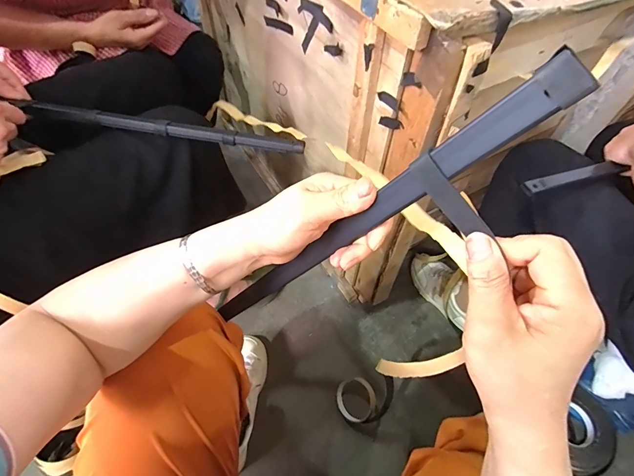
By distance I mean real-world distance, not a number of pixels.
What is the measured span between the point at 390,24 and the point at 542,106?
266 mm

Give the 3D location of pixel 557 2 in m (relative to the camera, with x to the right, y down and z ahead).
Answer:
(0.272, -0.267, 0.398)

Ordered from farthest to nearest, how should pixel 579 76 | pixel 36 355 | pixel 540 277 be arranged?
pixel 36 355, pixel 540 277, pixel 579 76

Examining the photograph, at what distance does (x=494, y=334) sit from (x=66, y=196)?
1.601 ft

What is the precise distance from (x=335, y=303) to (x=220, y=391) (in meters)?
0.501

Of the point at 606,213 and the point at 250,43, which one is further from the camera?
the point at 250,43

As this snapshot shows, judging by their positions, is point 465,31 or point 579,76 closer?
point 579,76

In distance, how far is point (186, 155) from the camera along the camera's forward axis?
0.483 m

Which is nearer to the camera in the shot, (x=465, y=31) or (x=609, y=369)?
(x=465, y=31)

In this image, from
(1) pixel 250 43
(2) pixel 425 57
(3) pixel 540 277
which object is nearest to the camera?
(3) pixel 540 277

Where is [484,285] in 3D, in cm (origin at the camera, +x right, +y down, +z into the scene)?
(9.3, 2.6, 19.4)

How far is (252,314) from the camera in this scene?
2.674 feet

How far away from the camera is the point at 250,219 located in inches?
10.64

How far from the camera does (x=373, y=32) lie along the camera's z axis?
0.398m

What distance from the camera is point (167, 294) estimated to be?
0.282 metres

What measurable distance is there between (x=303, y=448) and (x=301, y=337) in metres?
0.218

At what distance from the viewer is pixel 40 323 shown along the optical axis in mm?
267

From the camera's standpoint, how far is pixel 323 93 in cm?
58.8

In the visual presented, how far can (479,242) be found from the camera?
201 mm

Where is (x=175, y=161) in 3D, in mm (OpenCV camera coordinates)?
(-194, -105, 479)

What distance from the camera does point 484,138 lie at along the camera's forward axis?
0.181m

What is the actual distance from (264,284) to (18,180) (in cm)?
33.5

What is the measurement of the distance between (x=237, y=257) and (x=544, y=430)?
0.219 m
